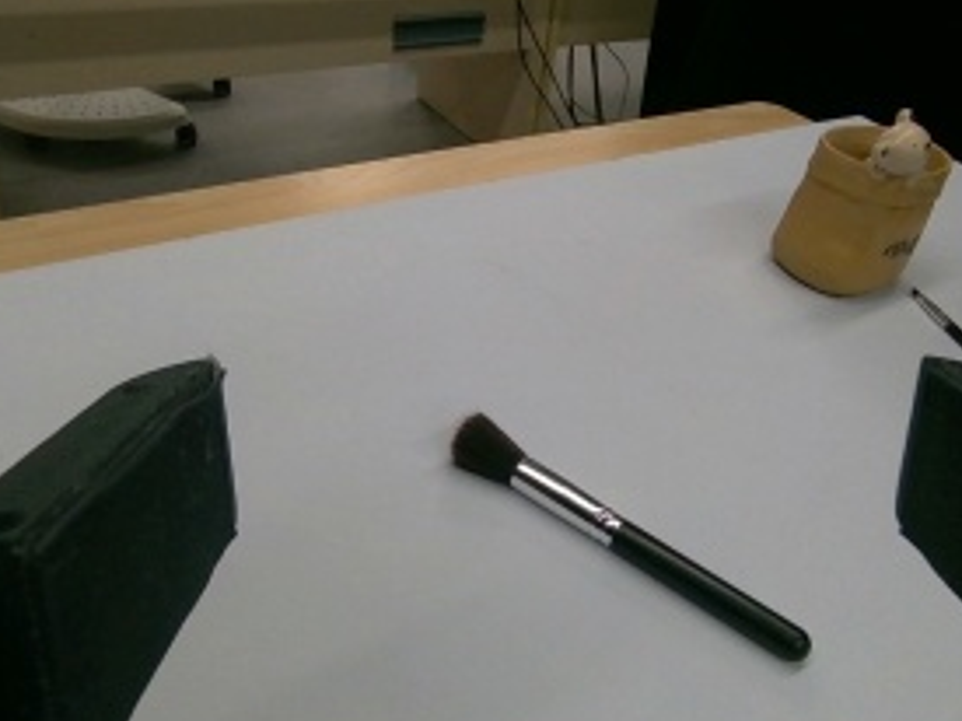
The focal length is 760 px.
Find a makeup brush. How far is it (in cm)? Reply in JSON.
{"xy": [487, 456], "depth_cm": 30.2}
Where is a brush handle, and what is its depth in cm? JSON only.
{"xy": [638, 547], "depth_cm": 27.6}
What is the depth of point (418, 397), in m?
0.343
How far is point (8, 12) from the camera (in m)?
1.191
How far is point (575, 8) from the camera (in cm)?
166.6
